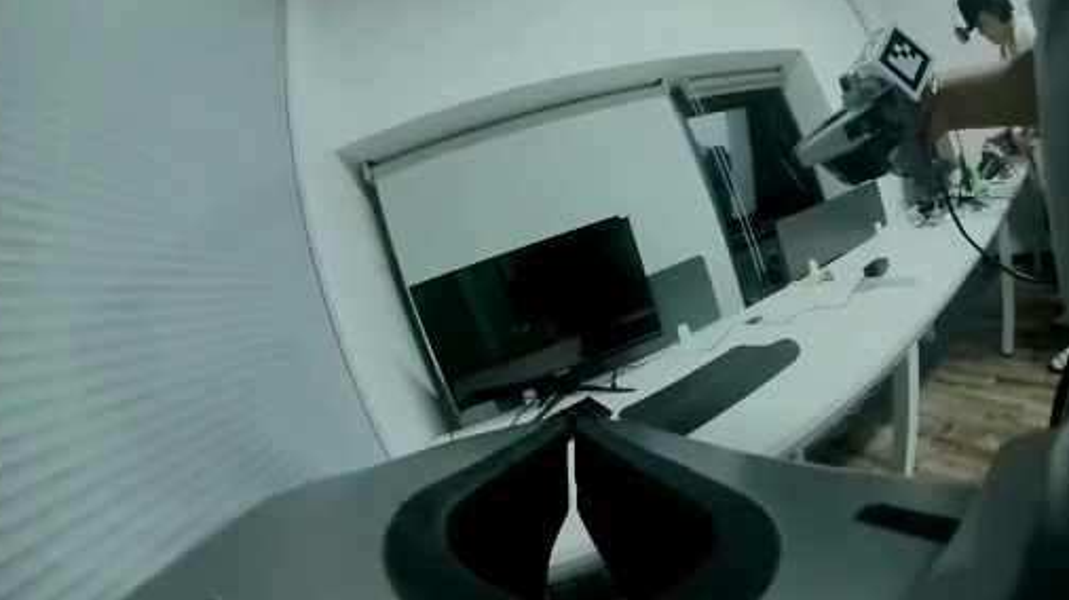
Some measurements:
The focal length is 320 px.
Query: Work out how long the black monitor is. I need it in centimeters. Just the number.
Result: 61.4
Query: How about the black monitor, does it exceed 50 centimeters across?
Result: no
